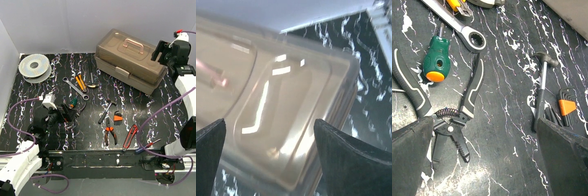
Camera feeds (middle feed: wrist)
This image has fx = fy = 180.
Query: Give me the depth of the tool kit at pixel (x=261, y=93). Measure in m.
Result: 0.215 meters
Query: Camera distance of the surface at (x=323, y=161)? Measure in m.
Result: 0.125 meters
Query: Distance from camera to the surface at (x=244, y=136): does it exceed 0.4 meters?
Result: no
